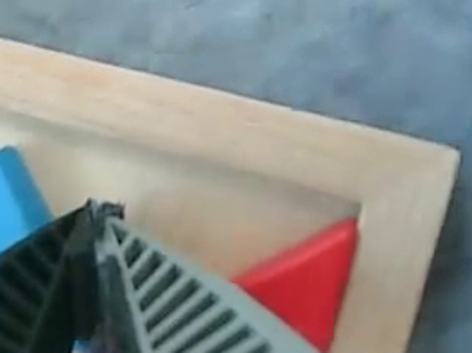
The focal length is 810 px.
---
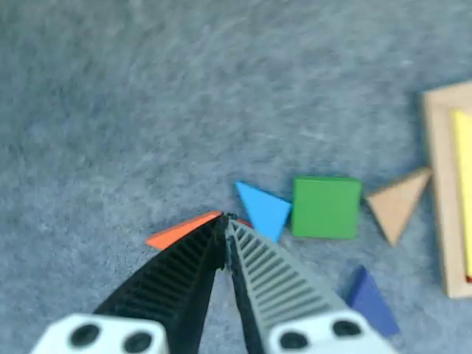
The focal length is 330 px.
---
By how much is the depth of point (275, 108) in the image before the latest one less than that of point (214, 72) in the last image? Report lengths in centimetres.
4.5 centimeters
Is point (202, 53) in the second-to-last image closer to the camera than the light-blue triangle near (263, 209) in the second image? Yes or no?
yes
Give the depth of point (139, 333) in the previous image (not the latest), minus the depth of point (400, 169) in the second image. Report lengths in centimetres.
-8.5 centimeters
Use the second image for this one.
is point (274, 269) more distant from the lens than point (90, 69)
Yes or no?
no
